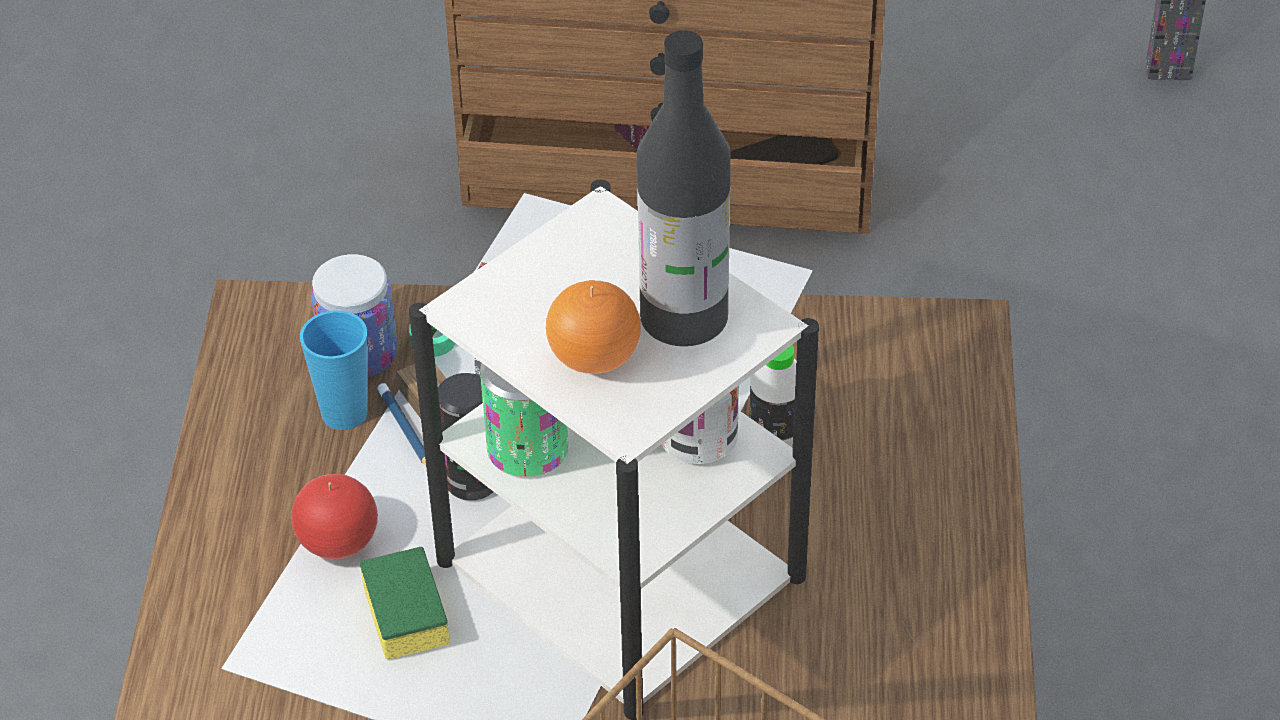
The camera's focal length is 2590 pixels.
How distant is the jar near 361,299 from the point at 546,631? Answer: ~0.40m
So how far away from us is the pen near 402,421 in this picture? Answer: ~2.60m
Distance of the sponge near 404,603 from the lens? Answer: ~2.41m
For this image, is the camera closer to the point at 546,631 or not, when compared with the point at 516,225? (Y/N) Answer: Y
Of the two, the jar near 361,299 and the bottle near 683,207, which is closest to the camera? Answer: the bottle
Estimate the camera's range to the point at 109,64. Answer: ~4.05m
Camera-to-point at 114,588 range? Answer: ~3.32m
